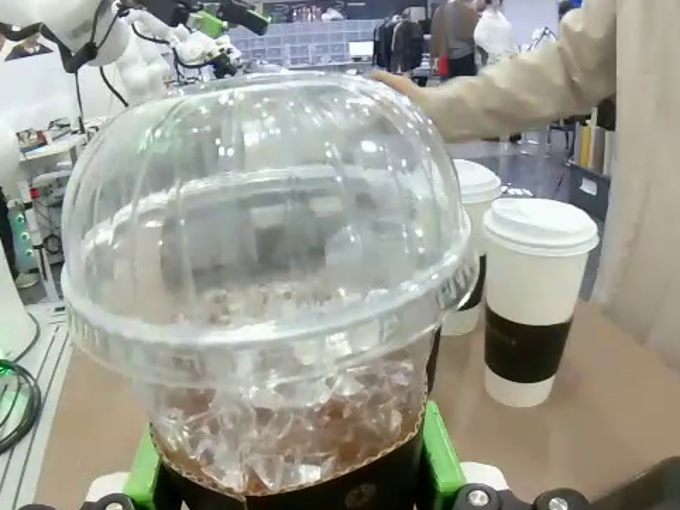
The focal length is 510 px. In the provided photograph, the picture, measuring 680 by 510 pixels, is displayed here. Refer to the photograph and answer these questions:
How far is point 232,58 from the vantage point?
2514 millimetres

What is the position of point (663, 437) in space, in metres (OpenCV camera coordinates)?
(0.270, 0.151, 0.347)

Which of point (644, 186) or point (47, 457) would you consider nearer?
point (47, 457)

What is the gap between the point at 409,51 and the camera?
5.557m

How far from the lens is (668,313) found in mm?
492

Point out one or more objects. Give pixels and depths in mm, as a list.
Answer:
- iced coffee cup (271, 326): 78 mm

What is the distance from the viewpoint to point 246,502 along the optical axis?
0.090m

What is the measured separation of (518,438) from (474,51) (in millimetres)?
5503

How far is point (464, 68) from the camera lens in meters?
5.368

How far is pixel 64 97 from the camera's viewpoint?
2.184 m

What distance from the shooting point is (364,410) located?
0.303 ft

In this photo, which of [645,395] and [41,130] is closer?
[645,395]

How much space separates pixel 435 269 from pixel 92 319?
2.32 inches

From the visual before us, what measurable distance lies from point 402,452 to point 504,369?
0.327m

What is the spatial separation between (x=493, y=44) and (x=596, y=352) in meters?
5.126

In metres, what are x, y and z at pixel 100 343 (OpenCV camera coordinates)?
(-0.041, 0.015, 0.080)

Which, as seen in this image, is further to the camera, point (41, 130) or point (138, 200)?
point (41, 130)

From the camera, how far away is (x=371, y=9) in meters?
5.257
